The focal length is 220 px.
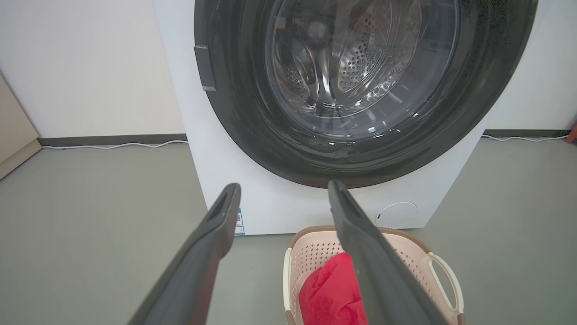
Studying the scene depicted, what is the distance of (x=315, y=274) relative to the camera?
21.33 inches

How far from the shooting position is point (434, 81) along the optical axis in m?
0.405

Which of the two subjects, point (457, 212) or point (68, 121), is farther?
point (68, 121)

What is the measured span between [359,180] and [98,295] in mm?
726

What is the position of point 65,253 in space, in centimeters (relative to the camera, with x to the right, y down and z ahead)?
(-68.1, 25.4, 64.8)

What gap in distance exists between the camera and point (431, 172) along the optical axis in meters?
0.549

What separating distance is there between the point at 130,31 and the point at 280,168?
967 mm

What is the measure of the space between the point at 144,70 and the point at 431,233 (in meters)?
1.352

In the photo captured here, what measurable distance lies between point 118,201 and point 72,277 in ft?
1.006

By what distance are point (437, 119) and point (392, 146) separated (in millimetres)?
93

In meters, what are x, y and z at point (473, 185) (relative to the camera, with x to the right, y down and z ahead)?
(0.775, 0.060, 0.909)

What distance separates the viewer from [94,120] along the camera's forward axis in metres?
1.155

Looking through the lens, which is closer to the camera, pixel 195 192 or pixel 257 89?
pixel 257 89

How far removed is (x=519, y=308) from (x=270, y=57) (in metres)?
0.838

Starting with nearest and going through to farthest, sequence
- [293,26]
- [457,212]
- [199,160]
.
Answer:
[293,26] < [199,160] < [457,212]

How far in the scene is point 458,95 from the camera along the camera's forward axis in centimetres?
39.4

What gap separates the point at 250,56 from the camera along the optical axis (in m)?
0.369

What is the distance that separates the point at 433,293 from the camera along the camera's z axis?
0.415m

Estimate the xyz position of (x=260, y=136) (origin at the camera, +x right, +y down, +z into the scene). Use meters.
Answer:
(-0.055, -0.067, 0.438)

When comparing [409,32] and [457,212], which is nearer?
[409,32]

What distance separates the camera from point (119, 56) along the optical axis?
0.968 meters

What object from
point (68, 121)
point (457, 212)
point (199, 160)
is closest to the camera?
point (199, 160)

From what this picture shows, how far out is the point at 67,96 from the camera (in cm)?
106.3
